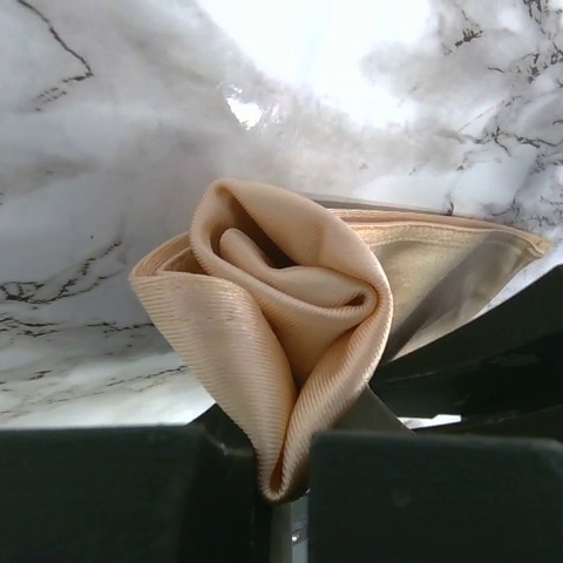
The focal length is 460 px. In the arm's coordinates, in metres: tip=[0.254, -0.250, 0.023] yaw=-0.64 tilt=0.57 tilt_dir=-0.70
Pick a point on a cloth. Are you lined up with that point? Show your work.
Cloth: pixel (284, 296)
Spot straight below the gripper: (292, 319)
Offset right in the image ≈ -0.015 m
Offset up in the image ≈ 0.056 m
Image right, in the arm's axes = (cos(yaw), sin(yaw)) = (cos(-0.64), sin(-0.64)) = (0.802, -0.597)
Image up, in the arm's axes = (-sin(yaw), cos(yaw)) = (0.597, 0.802)
Move = offset right · image right + offset up · image up = -0.015 · (0.802, -0.597) + 0.056 · (0.597, 0.802) = (0.021, 0.054) m
Goal = tip + move = (0.254, -0.250) + (0.021, 0.054) = (0.275, -0.196) m
Distance to move = √(0.021² + 0.054²) = 0.058 m
Lined up (within 0.02 m)? 0.058 ≥ 0.02, so no
